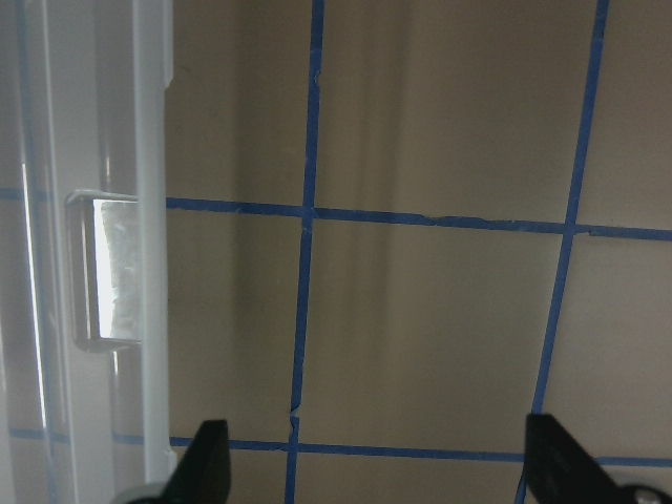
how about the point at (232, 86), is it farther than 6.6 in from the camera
yes

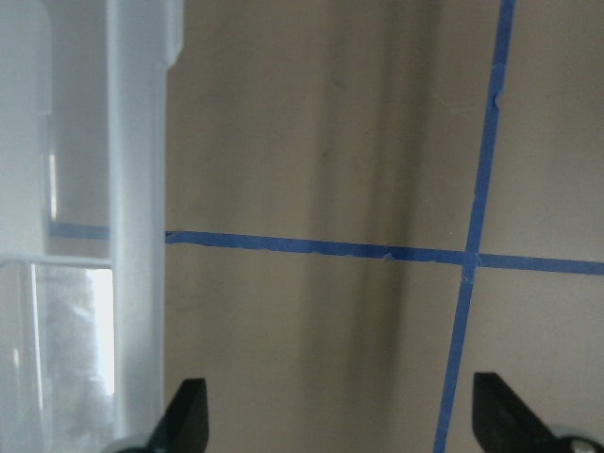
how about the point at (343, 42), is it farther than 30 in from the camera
no

